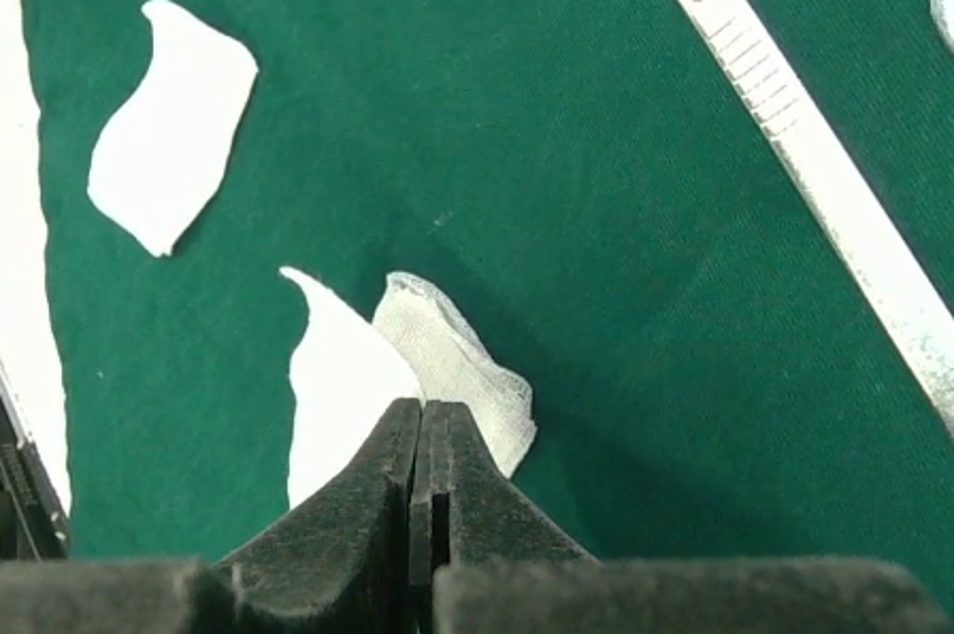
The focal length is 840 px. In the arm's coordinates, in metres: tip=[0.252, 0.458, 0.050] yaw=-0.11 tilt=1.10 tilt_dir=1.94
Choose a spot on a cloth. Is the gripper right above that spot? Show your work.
Cloth: at (490, 115)
Spot straight below the gripper: (513, 405)
Gap right in the picture ≈ -0.004 m
Gap up in the picture ≈ 0.059 m
Picture right, in the arm's axes = (cos(yaw), sin(yaw)) = (cos(-0.11), sin(-0.11)) = (0.994, -0.110)
Picture up, in the arm's axes = (-sin(yaw), cos(yaw)) = (0.110, 0.994)
Move = gap right × picture right + gap up × picture up = -0.004 × (0.994, -0.110) + 0.059 × (0.110, 0.994) = (0.003, 0.059) m
New position = tip + move = (0.252, 0.458) + (0.003, 0.059) = (0.255, 0.517) m
Length of the move = √(0.003² + 0.059²) = 0.059 m
Lined up (within 0.02 m)? 0.059 ≥ 0.02, so no
